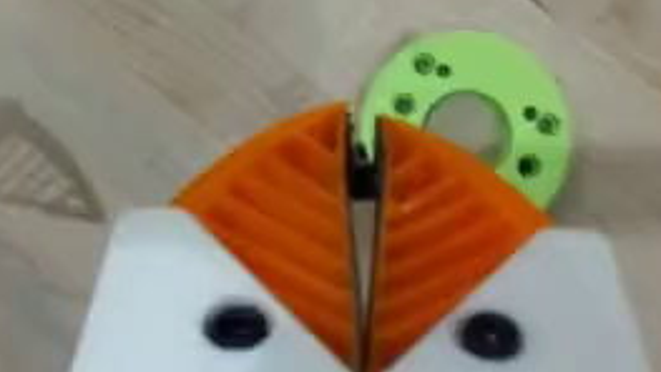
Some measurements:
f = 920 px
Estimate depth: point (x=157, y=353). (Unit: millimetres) 132 mm
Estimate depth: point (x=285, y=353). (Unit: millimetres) 131 mm
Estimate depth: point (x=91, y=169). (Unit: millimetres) 412 mm
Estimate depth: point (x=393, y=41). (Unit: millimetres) 406 mm
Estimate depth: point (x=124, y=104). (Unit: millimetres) 411 mm
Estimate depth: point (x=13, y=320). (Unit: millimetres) 416 mm
